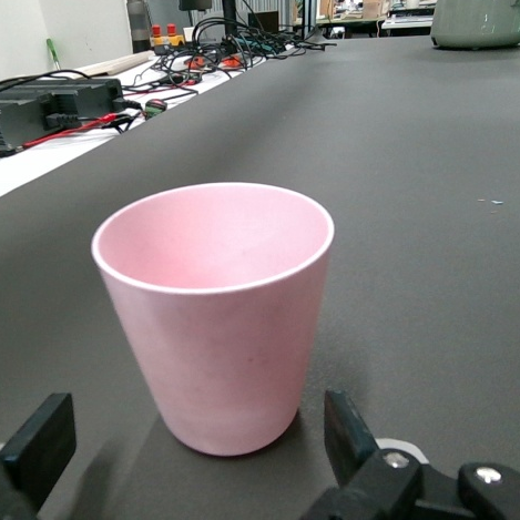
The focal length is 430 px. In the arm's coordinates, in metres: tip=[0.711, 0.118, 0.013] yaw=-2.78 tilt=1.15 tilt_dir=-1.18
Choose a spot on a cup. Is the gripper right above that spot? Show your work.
Cup: at (216, 309)
Going straight down, the gripper lands at: (203, 432)
Error right in the picture ≈ 0.014 m
Error up in the picture ≈ -0.023 m, after correcting for the viewing angle (in raw pixels, the point is above the landing spot)
Picture right, in the arm's axes = (cos(yaw), sin(yaw)) = (cos(-2.78), sin(-2.78)) = (-0.935, -0.354)
Picture up, in the arm's axes = (-sin(yaw), cos(yaw)) = (0.354, -0.935)
Move = error right × picture right + error up × picture up = 0.014 × (-0.935, -0.354) + (-0.023) × (0.354, -0.935) = (-0.021, 0.017) m
Goal = tip + move = (0.711, 0.118) + (-0.021, 0.017) = (0.690, 0.135) m
Distance to move = √((-0.021)² + 0.017²) = 0.027 m
Lined up (within 0.02 m)? 0.027 ≥ 0.02, so no
